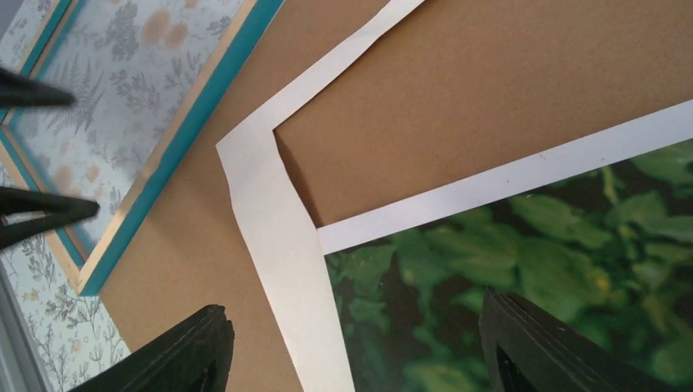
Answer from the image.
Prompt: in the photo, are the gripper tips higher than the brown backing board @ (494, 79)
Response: no

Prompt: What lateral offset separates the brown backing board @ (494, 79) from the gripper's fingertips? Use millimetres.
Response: right 77 millimetres

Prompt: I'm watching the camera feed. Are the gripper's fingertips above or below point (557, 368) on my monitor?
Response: above

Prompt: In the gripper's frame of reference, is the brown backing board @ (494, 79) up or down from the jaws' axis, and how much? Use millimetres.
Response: up 48 millimetres

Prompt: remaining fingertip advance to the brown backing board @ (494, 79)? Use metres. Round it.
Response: about 0.14 metres

